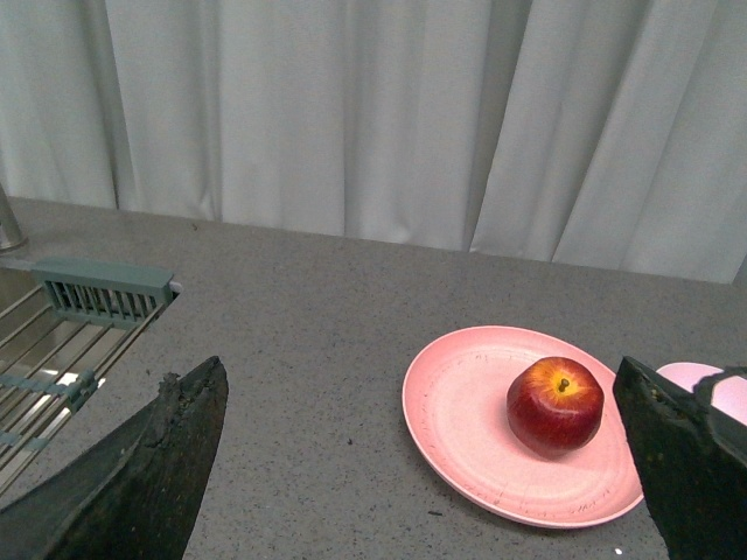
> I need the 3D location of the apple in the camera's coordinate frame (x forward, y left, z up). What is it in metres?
(0.381, -0.151, -0.091)
